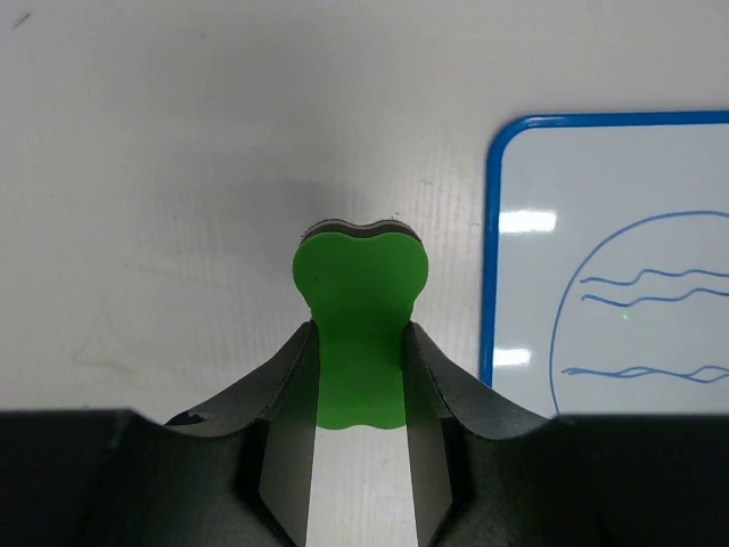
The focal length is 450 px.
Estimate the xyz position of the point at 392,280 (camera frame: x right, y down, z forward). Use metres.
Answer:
(0.007, 0.000, 0.131)

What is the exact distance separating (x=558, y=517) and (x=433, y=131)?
0.195m

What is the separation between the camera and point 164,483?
0.133 ft

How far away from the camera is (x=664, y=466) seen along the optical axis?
0.030 m

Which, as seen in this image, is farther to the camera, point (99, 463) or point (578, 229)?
point (578, 229)

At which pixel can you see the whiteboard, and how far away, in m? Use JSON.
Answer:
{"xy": [615, 228], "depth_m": 0.222}

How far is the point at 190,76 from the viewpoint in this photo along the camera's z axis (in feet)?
0.653

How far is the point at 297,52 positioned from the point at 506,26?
0.095m

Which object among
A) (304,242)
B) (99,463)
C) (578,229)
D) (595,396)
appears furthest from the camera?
(595,396)

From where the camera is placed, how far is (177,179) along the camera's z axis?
209 mm

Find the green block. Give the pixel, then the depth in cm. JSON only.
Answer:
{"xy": [361, 275], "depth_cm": 13.0}

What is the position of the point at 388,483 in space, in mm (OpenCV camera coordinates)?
(12, 115, 252)

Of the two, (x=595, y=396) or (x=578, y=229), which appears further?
(x=595, y=396)

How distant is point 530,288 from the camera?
0.227 meters

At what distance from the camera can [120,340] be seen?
0.739 ft

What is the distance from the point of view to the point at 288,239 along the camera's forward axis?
0.217 meters

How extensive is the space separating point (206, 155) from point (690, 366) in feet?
0.897

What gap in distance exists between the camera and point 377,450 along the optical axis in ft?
0.808

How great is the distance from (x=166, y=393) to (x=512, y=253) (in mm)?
192
